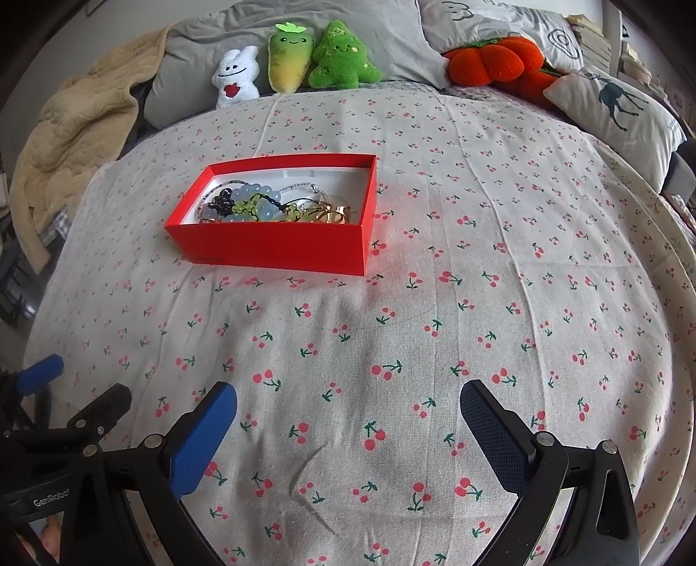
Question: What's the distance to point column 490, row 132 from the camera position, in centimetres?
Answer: Approx. 31.0 cm.

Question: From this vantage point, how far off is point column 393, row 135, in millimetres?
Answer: Approx. 316 mm.

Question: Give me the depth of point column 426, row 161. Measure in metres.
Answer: Approx. 0.291 m.

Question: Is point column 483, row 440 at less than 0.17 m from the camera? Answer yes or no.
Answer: Yes.

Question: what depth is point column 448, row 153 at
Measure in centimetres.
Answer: Approx. 30.0 cm.

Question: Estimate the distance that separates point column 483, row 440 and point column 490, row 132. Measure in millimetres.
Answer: Approx. 430 mm.

